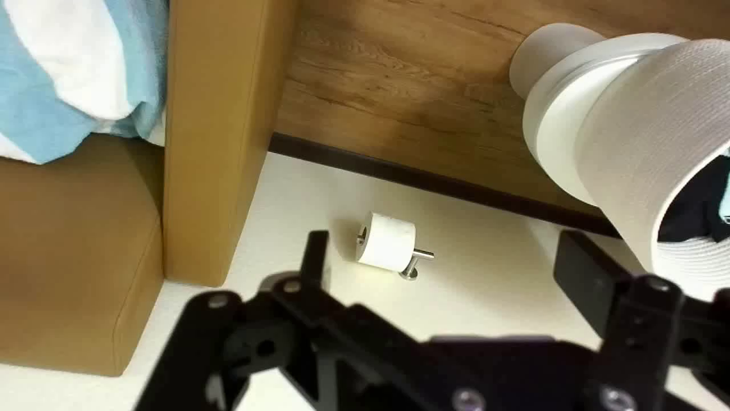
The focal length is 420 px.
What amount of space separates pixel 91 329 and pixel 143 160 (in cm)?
27.0

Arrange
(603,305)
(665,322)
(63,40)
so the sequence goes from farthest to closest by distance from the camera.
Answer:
(63,40) → (603,305) → (665,322)

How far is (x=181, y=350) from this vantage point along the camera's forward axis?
0.091 metres

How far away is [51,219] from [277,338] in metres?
0.613

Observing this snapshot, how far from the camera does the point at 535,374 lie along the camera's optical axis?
8.6 centimetres

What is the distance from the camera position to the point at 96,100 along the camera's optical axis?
21.22 inches

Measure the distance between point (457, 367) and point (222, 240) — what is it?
63.7 cm

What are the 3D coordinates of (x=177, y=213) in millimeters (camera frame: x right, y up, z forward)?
(-285, -9, 629)

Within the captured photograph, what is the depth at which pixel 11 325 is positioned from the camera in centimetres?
52.2

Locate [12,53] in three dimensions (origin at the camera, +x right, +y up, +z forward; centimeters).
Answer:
(-40.9, 17.7, 48.3)

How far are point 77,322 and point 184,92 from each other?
1.070 ft

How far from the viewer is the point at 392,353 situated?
0.275ft

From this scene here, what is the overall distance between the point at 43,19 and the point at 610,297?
2.008ft

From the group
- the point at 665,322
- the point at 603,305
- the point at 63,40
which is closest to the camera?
the point at 665,322

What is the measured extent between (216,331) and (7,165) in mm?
691

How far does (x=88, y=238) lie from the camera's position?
0.577m

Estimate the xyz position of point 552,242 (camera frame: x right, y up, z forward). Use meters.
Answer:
(0.546, -0.104, 1.232)

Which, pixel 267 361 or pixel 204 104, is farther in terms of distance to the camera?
pixel 204 104

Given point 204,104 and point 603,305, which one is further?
point 204,104

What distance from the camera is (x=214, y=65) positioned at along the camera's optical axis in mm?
496

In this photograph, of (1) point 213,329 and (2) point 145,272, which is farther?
(2) point 145,272

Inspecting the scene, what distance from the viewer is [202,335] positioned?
0.095m

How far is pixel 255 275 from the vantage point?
845 millimetres
